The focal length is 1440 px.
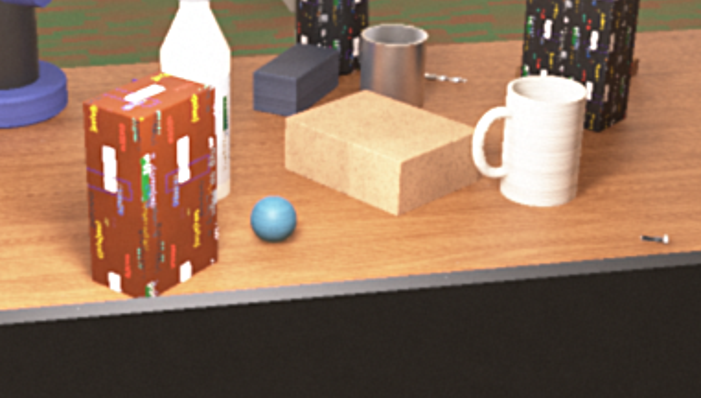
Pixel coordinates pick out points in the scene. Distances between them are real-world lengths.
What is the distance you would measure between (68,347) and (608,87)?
77.3cm

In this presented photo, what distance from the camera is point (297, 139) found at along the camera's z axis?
143.6cm

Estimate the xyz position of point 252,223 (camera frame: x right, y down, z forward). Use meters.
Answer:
(-0.088, 0.022, 1.294)

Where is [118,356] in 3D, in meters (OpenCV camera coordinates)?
(-0.160, 0.109, 0.990)

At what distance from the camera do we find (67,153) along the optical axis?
148.2 cm

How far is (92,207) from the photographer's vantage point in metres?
1.198

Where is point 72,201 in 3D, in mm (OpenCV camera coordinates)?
(-268, 3, 1377)

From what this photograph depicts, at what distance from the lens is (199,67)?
1324 mm

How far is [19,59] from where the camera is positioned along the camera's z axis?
5.060 feet

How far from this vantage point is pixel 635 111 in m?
1.633

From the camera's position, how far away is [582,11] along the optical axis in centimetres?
153.7

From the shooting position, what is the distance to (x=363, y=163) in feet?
4.526

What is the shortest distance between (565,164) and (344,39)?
0.400 metres

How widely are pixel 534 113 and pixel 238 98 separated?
40.8 centimetres

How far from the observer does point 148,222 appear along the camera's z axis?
3.849ft
